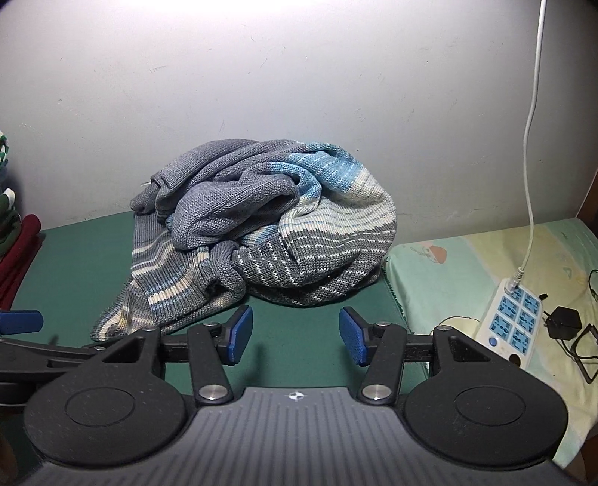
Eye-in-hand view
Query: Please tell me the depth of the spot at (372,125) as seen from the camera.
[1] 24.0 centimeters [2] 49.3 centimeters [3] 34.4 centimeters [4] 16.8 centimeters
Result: [3]
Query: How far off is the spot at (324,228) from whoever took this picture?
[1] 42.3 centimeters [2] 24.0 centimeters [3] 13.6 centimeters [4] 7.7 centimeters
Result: [2]
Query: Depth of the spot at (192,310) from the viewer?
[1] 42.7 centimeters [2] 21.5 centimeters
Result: [2]
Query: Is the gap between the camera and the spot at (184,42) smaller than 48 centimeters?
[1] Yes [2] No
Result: [1]
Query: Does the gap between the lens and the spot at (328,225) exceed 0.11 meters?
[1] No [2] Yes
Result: [2]
